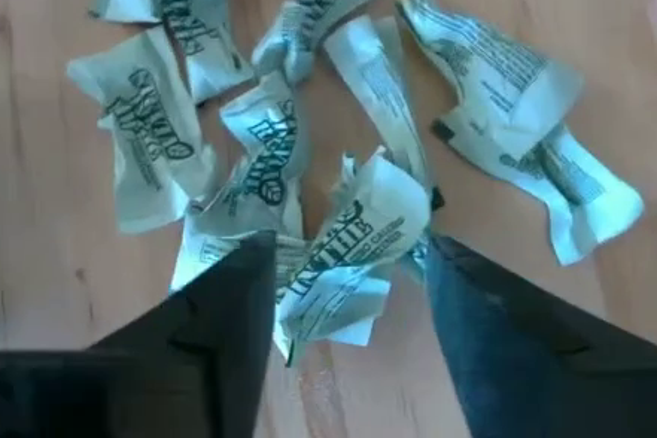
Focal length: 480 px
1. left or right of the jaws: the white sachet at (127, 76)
left
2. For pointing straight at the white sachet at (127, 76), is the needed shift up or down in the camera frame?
up
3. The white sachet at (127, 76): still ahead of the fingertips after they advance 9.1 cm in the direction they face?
no
